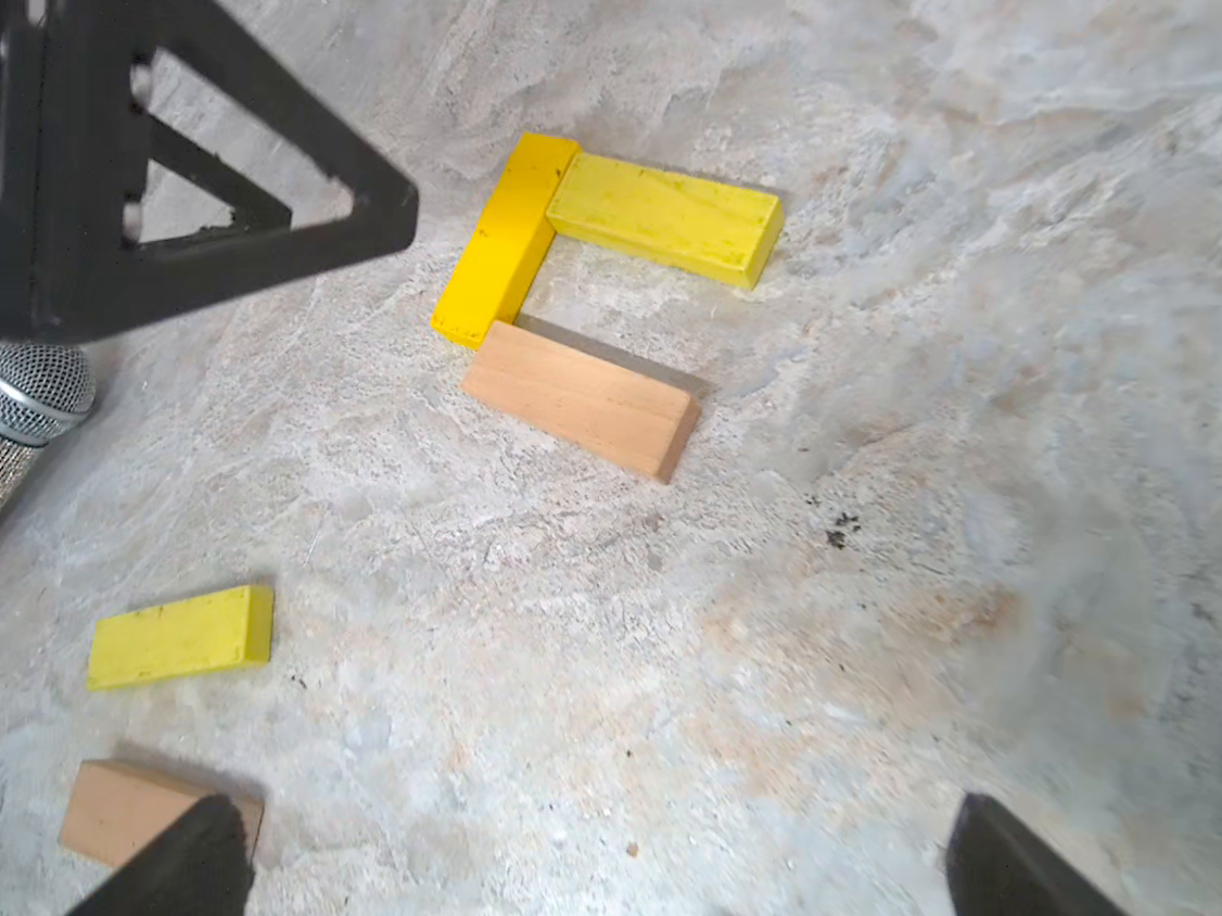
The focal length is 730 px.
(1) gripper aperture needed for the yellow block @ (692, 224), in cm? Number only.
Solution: 3.3
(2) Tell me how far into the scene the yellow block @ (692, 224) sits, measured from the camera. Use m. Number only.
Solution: 0.268
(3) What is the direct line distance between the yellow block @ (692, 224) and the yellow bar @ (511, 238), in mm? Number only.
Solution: 77
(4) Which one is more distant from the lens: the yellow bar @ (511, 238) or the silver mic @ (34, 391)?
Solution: silver mic
